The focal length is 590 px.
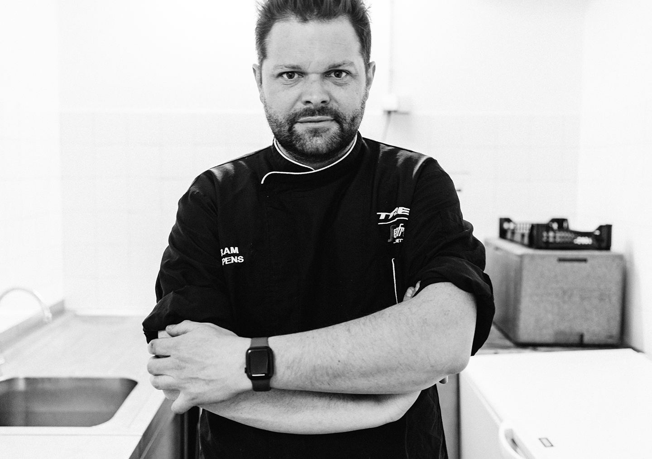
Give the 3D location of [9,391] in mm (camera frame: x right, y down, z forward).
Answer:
(-933, 477, 1729)

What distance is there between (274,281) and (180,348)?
22 centimetres

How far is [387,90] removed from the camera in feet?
8.02

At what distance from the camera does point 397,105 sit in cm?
242

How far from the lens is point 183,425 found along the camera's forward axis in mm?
1771

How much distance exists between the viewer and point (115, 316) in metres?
2.46

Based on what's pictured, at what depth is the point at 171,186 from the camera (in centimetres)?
246

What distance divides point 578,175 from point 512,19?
0.71m

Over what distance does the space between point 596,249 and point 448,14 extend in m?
1.13

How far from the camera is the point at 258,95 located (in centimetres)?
244

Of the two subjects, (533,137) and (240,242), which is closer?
(240,242)

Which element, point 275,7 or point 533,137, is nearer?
point 275,7

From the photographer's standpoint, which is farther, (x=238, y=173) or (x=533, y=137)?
(x=533, y=137)

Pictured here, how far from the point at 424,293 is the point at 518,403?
2.44 feet

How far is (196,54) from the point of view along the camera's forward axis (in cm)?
241

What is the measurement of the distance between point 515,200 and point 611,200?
1.29 ft

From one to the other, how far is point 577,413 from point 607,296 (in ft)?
2.30

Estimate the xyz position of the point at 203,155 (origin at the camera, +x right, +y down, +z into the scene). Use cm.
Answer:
(-51, -31, 244)

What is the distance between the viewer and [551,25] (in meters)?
2.44

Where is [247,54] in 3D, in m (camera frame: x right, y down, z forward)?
(-0.32, -0.72, 2.41)

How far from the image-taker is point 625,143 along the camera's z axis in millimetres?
2100
